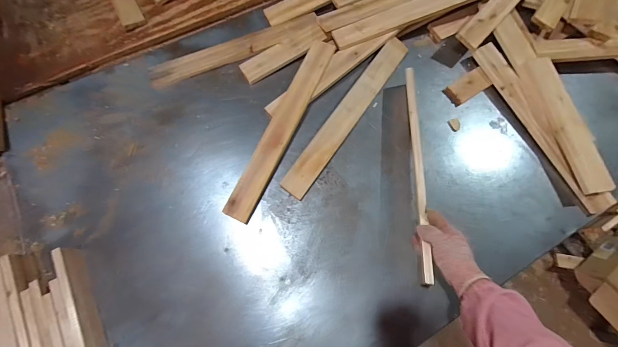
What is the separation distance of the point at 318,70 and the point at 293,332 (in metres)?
0.583

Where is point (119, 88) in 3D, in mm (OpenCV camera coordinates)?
(-455, -203, 658)

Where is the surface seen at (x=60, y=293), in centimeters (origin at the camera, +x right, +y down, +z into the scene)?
(-46.6, 22.5, 51.5)

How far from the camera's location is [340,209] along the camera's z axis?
61.7 centimetres

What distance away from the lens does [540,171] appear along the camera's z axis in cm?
64.1

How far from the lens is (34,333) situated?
1.606ft

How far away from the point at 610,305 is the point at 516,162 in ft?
2.466

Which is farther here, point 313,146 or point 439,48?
point 439,48

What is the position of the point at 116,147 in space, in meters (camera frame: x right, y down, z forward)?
(-0.448, -0.061, 0.638)

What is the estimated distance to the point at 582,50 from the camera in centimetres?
70.4

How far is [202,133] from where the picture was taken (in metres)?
0.653

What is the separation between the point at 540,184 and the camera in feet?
2.079

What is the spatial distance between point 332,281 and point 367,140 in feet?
1.087

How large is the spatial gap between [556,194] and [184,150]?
2.848 ft

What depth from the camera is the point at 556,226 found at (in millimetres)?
598

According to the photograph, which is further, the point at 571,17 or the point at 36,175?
the point at 571,17

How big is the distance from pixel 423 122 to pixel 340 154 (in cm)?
22.4

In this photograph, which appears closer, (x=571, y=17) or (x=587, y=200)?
(x=587, y=200)

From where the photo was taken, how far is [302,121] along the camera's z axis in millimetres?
672

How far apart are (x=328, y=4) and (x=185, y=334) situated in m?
0.845

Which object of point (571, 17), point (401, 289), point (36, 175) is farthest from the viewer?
point (571, 17)

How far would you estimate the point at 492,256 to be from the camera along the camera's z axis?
1.920 ft

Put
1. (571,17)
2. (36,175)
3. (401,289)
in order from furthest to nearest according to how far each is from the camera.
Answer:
(571,17) → (36,175) → (401,289)
